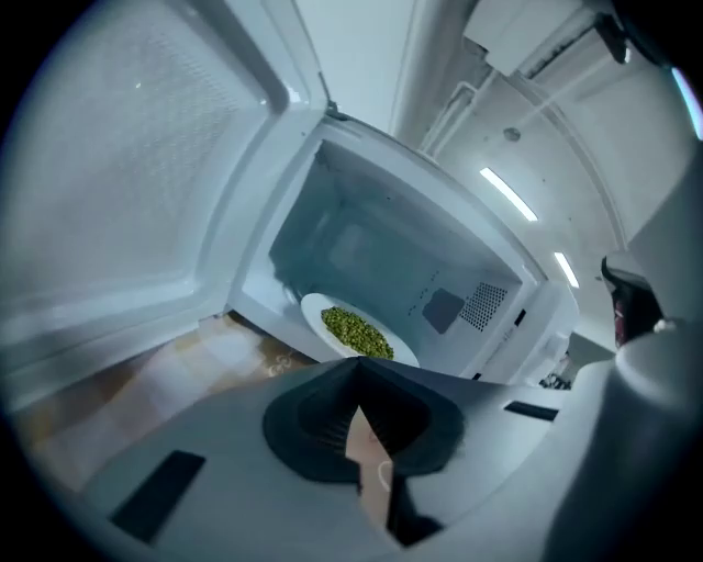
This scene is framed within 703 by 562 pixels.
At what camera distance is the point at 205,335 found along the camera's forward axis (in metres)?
0.123

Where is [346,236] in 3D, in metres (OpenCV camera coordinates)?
(-0.018, -0.107, 0.405)

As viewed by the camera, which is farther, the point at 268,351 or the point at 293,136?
the point at 268,351

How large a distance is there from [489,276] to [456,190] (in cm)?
16.0

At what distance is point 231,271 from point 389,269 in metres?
0.347

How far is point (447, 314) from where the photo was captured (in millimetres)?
266

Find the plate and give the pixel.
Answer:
[314, 308]

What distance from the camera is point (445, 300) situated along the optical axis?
0.973ft

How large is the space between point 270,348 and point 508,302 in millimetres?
288

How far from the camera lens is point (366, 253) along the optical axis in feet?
1.349

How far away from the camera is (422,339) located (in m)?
0.286

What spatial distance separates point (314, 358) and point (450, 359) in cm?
18.1

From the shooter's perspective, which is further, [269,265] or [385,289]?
[385,289]

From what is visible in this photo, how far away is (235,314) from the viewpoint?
0.172 m

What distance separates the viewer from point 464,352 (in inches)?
7.26

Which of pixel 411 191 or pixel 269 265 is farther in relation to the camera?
pixel 269 265

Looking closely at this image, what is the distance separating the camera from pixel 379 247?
1.335ft

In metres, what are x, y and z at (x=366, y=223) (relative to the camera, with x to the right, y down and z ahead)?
(0.031, -0.138, 0.394)
